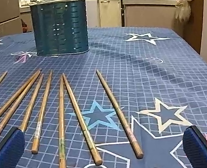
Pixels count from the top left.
distance camera to the blue slotted utensil holder at column 60, row 26 ... 18.7 in
distance camera to the chopsticks at column 43, row 107 ... 11.0 in
distance camera to the surface at column 80, row 17 ... 18.7 in
